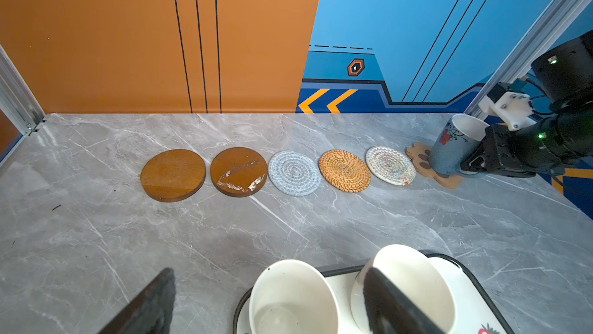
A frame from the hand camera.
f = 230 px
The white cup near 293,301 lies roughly 21.5 centimeters from the fingertips.
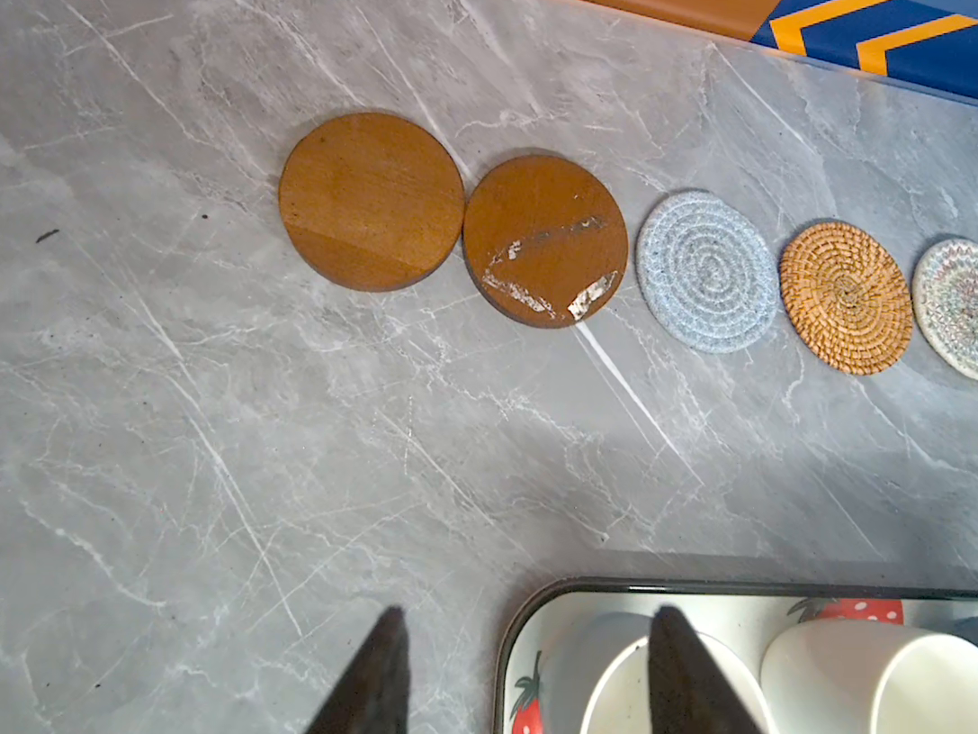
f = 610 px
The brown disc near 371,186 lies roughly 31.4 centimeters from the fingertips.
